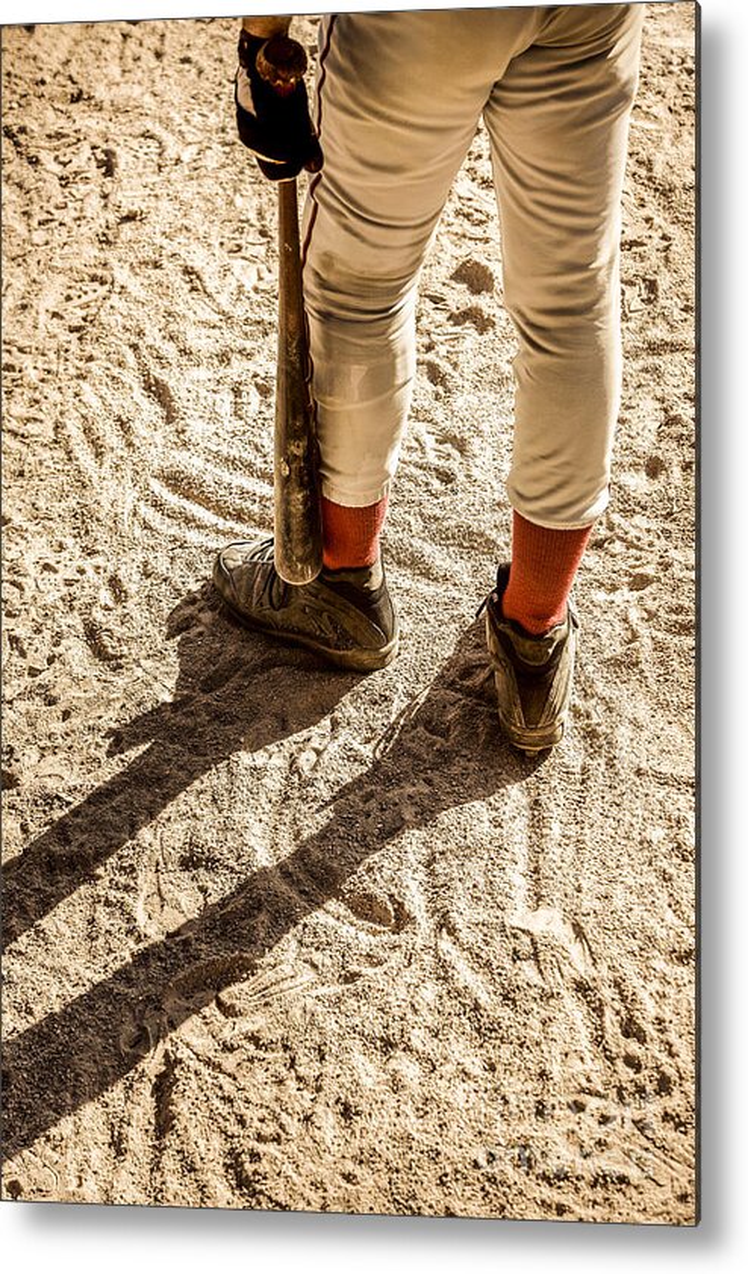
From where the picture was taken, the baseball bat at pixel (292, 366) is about 2.8 m away.
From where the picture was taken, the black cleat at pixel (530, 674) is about 3.1 m away.
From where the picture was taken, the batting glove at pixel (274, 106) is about 2.5 m away.
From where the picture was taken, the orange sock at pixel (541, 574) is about 2.9 m away.
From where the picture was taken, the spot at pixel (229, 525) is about 3.4 m away.
